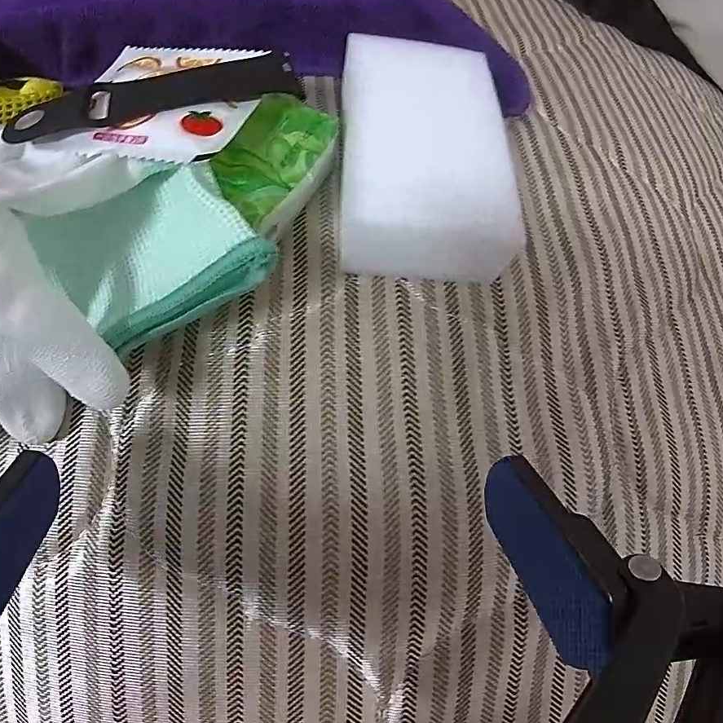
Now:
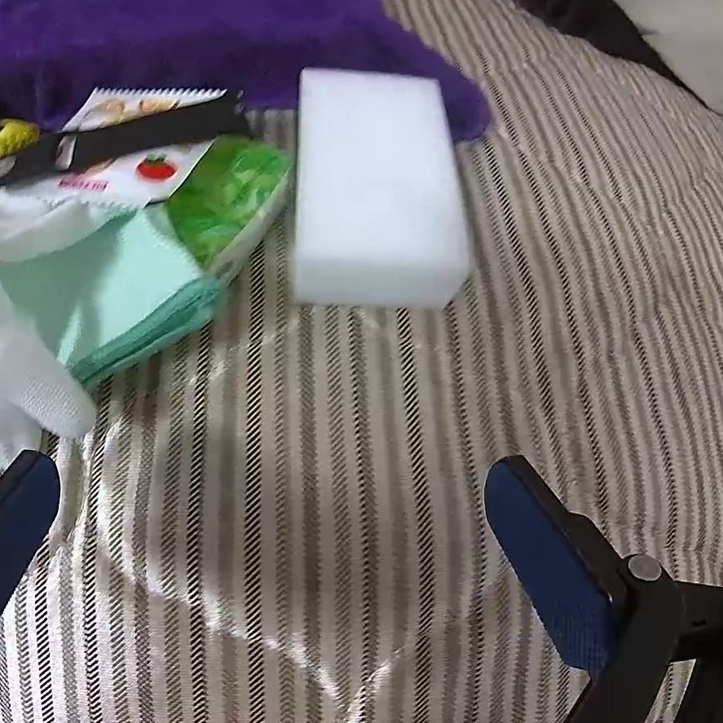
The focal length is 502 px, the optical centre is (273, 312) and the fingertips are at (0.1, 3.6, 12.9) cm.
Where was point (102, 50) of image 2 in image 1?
[133, 7]
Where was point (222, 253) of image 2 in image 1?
[271, 215]
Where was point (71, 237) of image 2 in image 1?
[107, 192]
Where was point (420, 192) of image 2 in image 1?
[472, 162]
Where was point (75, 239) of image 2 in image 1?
[111, 194]
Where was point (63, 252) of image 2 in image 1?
[96, 209]
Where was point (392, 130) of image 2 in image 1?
[443, 97]
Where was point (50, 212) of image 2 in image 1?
[84, 165]
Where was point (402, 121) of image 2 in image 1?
[452, 89]
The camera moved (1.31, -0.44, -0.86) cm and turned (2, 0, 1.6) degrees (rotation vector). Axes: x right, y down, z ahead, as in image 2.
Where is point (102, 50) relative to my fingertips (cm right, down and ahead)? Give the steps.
Match in image 1: (133, 7)
Lens distortion: too large to triangulate
Estimated depth ≈ 17.0 cm
Right of the camera ≈ -6.7 cm
Down from the camera ≈ -10.3 cm
Offset = (right, down, depth) - fingertips = (-6.7, -10.3, 17.0) - (0.1, 3.6, 12.9) = (-6.8, -13.9, 4.1) cm
Between the fingers? no
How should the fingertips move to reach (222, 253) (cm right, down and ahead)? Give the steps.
Match in image 1: (271, 215)
Lens distortion: small
With the camera's turn undone = (271, 215) rotated by (-2, 0, -1.6) degrees = (269, 233)
Parallax in x = 269 - 222 = 47 px
Pixels from centre = 269 - 273 = -4 px
Depth = (focal length * move right - pixels from centre * move ahead) / parallax = (502 * 1.31 - (-4) * (-0.86)) / 47 = (657.62 - 3.44) / 47 = 654.18 / 47 = 13.9 cm
Right of the camera = (x - centre x) * depth / focal length = (222 - 273) * 13.9 / 502 = -1.4 cm
Down from the camera = (y - centre y) * depth / focal length = (253 - 312) * 13.9 / 502 = -1.6 cm
Offset = (right, down, depth) - fingertips = (-1.4, -1.6, 13.9) - (0.1, 3.6, 12.9) = (-1.5, -5.2, 1.0) cm
Between the fingers? no
